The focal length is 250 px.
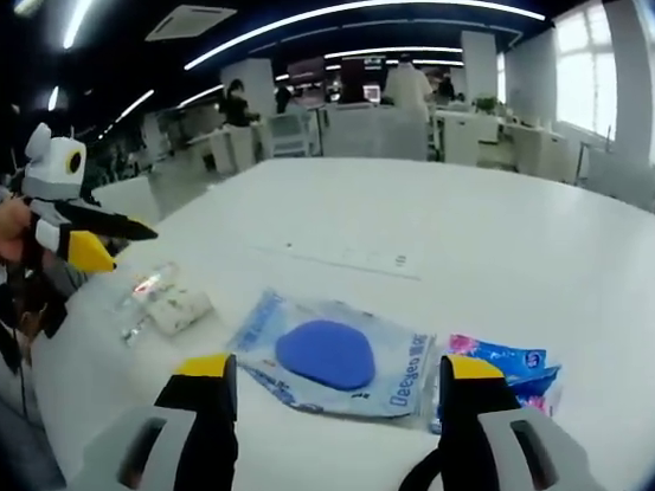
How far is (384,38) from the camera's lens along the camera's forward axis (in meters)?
3.551

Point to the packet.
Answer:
(506, 372)

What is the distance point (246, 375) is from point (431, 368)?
0.199m

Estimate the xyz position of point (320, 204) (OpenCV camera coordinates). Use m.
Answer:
(-0.017, -0.098, 0.589)

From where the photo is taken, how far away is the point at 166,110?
12.928 feet

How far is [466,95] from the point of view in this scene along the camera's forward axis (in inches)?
157.32

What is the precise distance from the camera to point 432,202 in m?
0.526

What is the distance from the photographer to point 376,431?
0.177 meters

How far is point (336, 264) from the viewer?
39.1 centimetres

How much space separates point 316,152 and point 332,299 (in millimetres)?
3173

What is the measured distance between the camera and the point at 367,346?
247 mm

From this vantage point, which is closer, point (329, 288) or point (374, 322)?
point (374, 322)

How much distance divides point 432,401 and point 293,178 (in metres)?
0.738

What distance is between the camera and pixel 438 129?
2.426 meters

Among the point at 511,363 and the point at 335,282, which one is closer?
the point at 511,363

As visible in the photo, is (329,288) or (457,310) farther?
(329,288)

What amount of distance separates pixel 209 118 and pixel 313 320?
547.1cm

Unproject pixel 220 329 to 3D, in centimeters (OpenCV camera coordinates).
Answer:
(-14.4, 11.3, 30.2)
